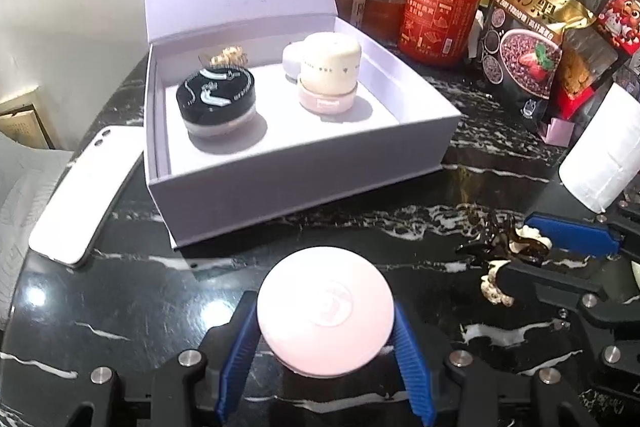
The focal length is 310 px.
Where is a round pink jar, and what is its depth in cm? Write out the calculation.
Location: (325, 309)
Opposite edges: (257, 311), (394, 311)
Span in the image = 394 − 257 = 137 px
Actual span ≈ 4.9 cm
Distance = focal length × actual span ÷ span in the image = 310 × 4.9 ÷ 137 = 11.1 cm
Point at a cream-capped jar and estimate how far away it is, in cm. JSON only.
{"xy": [329, 64], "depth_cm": 24.0}
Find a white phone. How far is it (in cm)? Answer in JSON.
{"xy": [83, 198], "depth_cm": 19.4}
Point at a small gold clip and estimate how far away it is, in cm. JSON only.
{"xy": [227, 55], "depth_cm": 27.0}
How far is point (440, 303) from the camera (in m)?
0.184
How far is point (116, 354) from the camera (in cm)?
14.0
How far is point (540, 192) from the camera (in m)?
0.260
